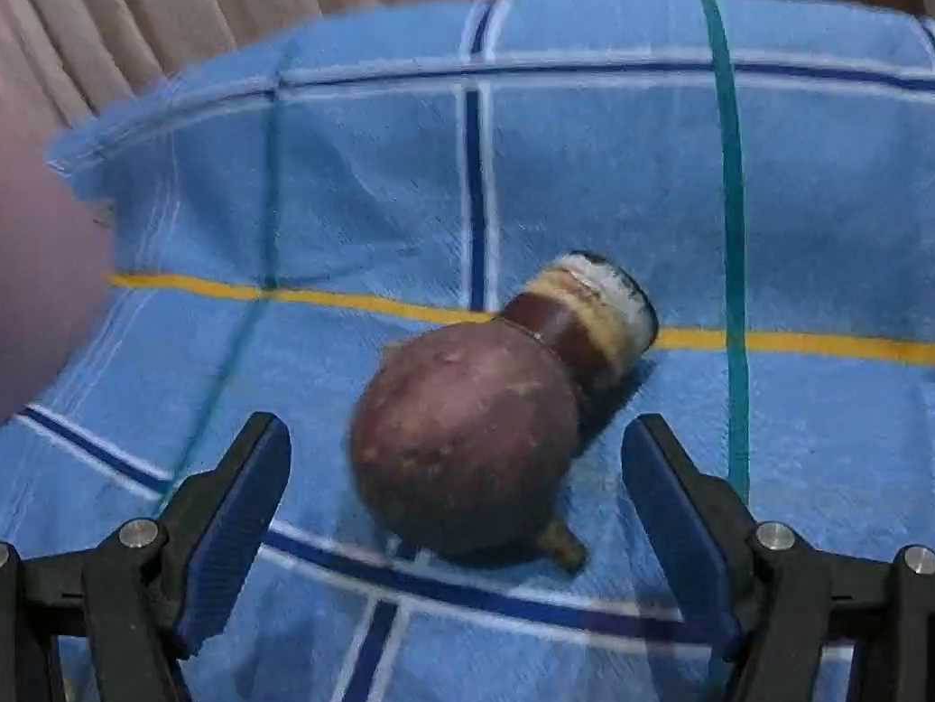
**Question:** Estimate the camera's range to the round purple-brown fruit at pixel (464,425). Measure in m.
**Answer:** The round purple-brown fruit at pixel (464,425) sits about 0.093 m away.

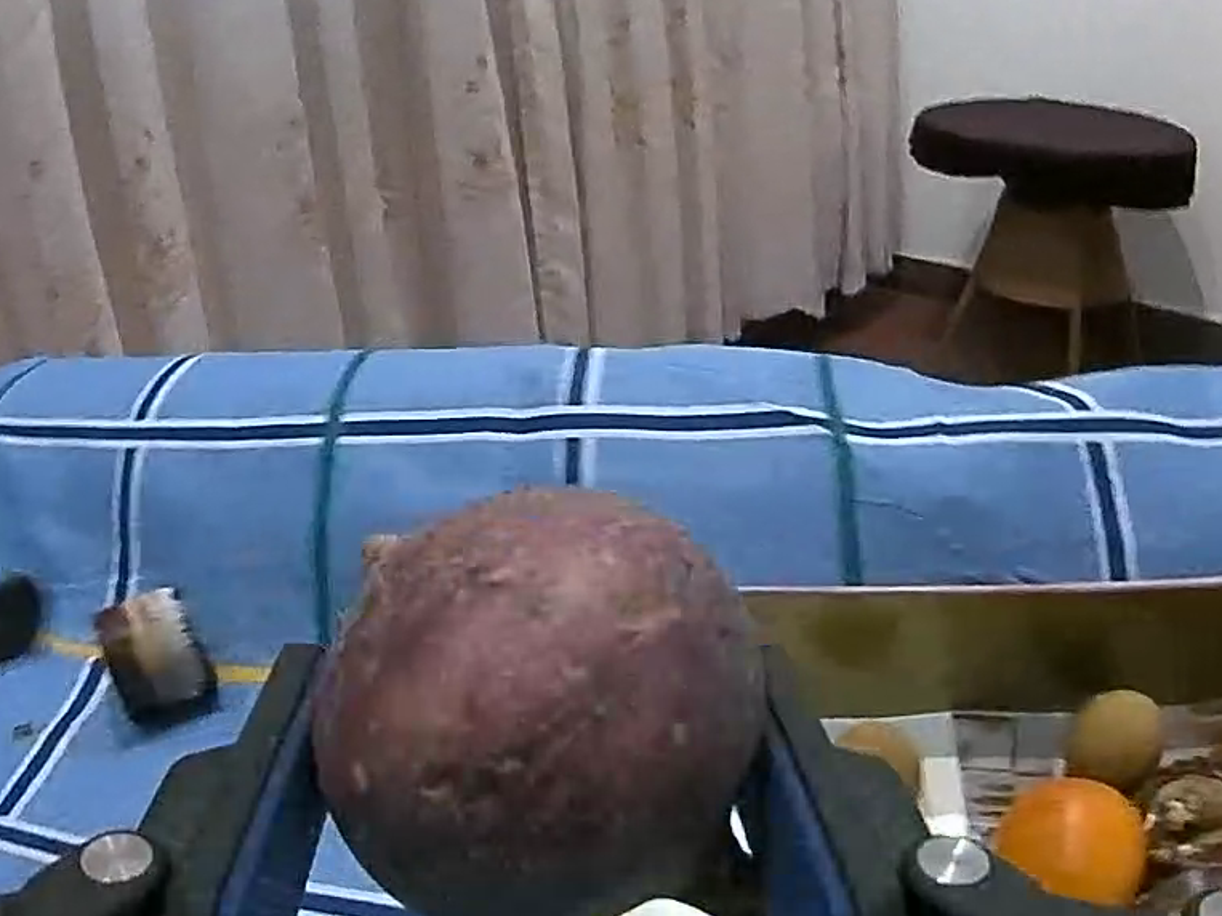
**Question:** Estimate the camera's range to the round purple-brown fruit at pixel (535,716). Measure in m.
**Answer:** The round purple-brown fruit at pixel (535,716) sits about 0.081 m away.

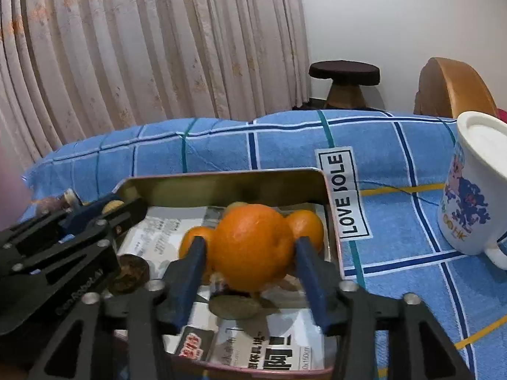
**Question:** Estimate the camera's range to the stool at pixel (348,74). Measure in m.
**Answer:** The stool at pixel (348,74) sits about 1.452 m away.

